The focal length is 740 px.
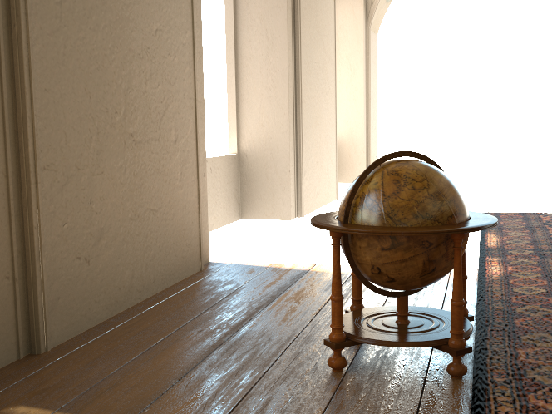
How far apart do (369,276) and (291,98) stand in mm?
7957

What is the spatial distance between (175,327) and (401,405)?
2.38 meters

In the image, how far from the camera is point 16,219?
531 centimetres

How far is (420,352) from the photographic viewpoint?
5.20m

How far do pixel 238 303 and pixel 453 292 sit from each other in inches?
106

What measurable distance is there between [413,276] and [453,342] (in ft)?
1.61

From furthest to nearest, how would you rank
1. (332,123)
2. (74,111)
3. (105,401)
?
(332,123) → (74,111) → (105,401)

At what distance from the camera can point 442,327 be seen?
16.3 feet

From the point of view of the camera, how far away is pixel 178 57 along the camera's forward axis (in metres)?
7.75

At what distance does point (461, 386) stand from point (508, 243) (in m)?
5.45

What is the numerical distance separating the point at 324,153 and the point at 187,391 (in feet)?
34.2

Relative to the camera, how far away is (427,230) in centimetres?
443

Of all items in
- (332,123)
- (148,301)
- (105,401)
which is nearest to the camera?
(105,401)

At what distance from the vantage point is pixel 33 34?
210 inches

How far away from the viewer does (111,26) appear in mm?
6403

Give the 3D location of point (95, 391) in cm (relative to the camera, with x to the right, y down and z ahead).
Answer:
(-112, 115, 464)

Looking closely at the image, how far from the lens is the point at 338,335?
4.83m

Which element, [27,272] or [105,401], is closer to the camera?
[105,401]

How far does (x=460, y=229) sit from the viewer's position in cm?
448

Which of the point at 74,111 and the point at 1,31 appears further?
the point at 74,111

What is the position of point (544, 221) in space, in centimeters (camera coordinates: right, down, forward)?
(430, 23, 1158)

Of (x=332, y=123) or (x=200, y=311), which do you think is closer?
(x=200, y=311)

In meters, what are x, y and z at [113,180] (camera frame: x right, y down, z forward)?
(-1.40, -0.23, 6.46)
